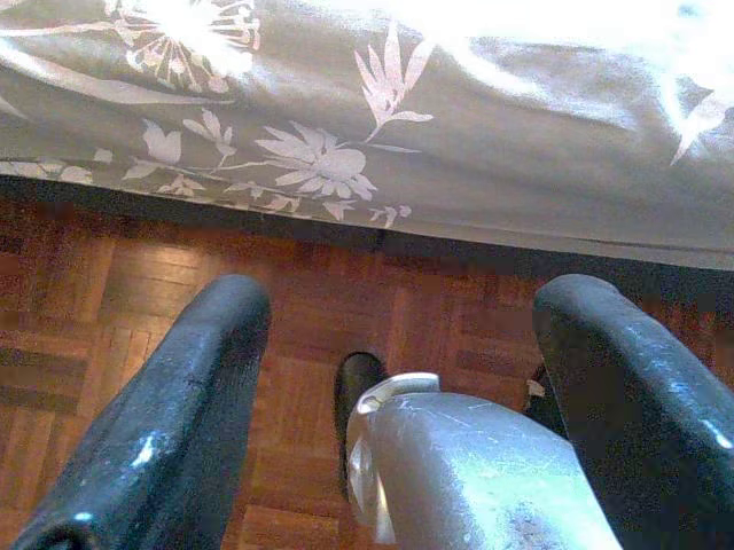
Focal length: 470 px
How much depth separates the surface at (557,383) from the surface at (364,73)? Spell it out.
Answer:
Eighteen centimetres
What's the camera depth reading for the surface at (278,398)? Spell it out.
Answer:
Sixty-four centimetres
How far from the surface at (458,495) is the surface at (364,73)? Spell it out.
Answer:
Twenty-three centimetres
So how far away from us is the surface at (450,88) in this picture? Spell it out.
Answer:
Twenty-seven centimetres
